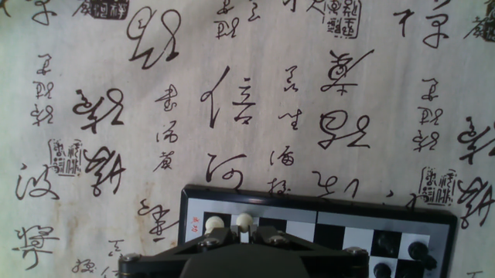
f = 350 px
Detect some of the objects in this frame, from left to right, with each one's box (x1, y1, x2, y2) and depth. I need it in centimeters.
1. black and white chessboard: [179, 185, 456, 278]; 27.7 cm
2. white chess piece: [205, 216, 224, 234]; 27.7 cm
3. black chess piece: [378, 233, 398, 255]; 27.8 cm
4. black chess piece: [408, 242, 437, 270]; 27.6 cm

